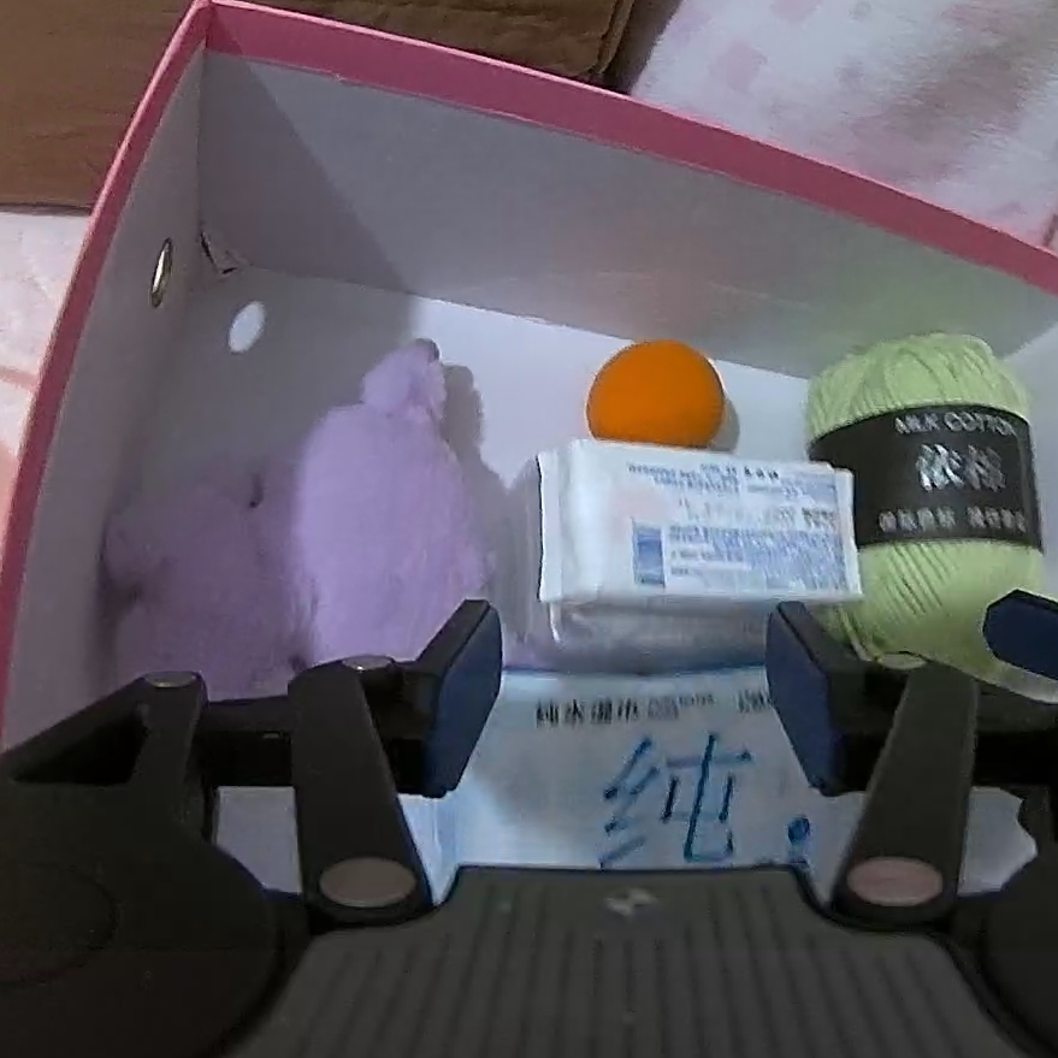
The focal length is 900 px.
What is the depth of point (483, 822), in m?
0.205
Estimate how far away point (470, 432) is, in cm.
27.1
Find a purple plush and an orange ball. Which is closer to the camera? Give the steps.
Purple plush: at (371, 513), depth: about 21.2 cm
Orange ball: at (658, 394), depth: about 26.0 cm
Compare the depths: 21.2 < 26.0
Answer: purple plush
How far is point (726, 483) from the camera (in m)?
0.237
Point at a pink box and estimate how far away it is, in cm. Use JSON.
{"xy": [317, 199], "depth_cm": 23.1}
